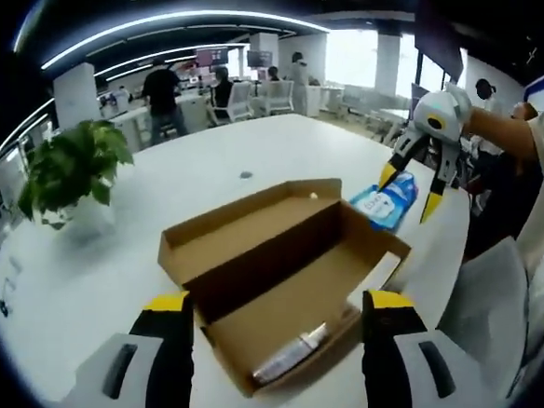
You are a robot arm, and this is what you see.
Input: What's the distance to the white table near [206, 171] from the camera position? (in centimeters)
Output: 60.0 centimeters
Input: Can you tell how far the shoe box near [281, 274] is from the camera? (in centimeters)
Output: 31.4 centimeters
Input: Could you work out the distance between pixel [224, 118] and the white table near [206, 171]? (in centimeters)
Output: 224.5 centimeters
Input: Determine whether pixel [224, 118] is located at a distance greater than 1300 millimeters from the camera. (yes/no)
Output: yes
